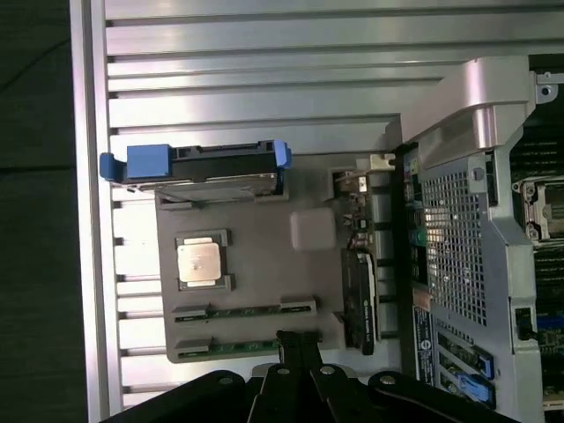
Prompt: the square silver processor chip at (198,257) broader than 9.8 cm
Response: nope

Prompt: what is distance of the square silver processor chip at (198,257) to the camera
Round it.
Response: It's 35 cm away.

